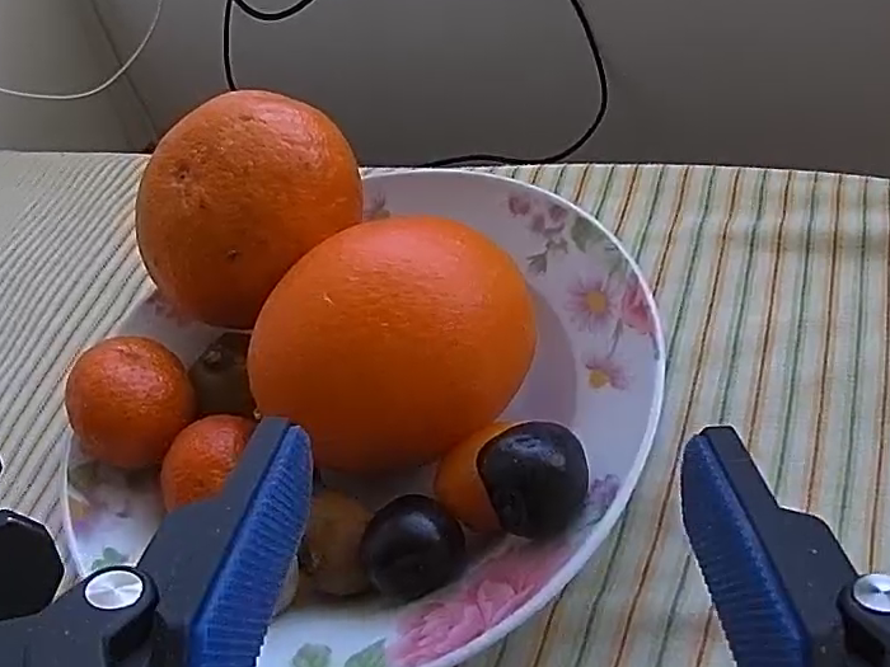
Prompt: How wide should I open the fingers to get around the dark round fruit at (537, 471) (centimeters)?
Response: 2.2 centimetres

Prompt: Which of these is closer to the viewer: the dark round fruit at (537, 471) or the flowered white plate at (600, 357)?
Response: the dark round fruit

